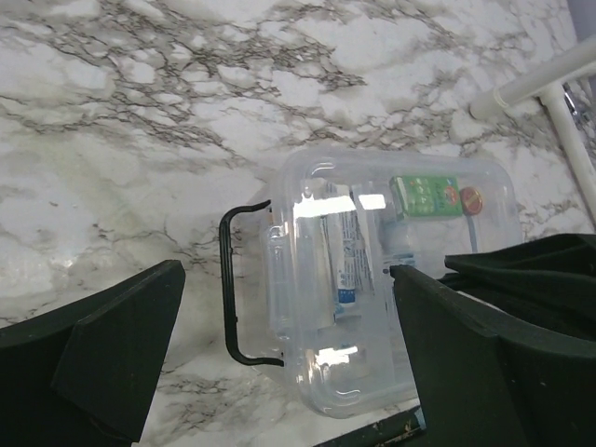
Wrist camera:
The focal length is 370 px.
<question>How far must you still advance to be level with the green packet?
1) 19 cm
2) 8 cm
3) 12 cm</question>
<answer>3</answer>
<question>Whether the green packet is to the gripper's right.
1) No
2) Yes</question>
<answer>2</answer>
